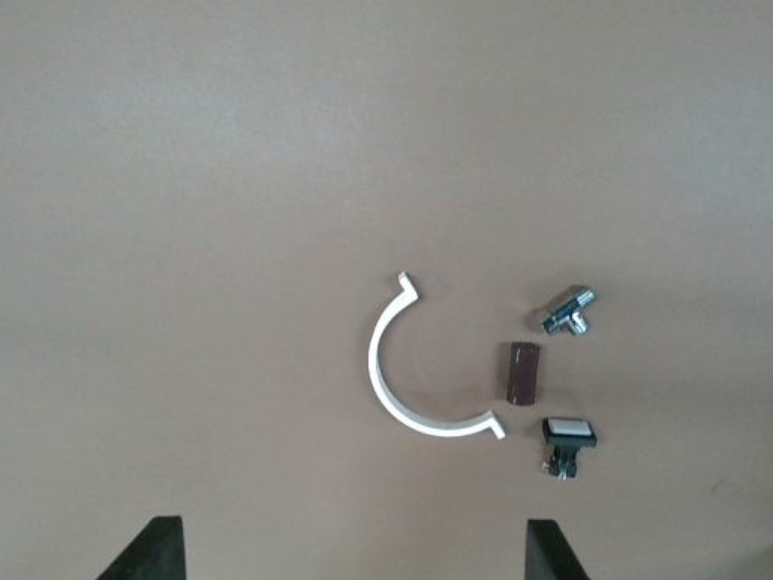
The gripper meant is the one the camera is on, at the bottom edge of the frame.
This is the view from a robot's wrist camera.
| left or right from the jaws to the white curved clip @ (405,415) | right |
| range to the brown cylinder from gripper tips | 44cm |
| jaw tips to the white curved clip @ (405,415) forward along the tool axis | 44cm |
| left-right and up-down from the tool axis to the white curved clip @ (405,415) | right: 2cm / down: 6cm |
